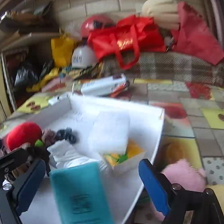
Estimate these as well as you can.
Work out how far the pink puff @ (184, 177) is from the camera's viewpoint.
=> The pink puff @ (184, 177) sits about 11.1 centimeters away.
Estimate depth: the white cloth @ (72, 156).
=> About 15.6 centimeters from the camera.
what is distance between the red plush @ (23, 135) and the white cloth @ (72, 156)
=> Roughly 9.0 centimeters in a straight line.
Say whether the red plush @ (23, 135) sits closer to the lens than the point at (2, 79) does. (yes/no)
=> Yes.
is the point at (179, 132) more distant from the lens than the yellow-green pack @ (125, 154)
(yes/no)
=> Yes.
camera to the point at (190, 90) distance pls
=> Its depth is about 41.1 centimeters.
